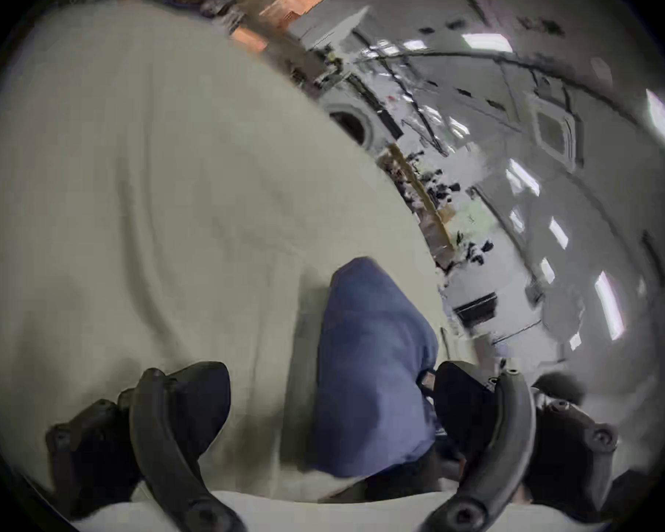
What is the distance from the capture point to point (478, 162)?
505.6cm

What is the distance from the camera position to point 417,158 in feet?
18.88

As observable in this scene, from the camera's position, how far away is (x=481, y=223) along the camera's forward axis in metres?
4.26

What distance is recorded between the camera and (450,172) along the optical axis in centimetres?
552.3

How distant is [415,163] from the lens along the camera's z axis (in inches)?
234.35

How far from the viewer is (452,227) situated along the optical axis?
4.71 m

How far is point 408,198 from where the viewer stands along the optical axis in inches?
171.03
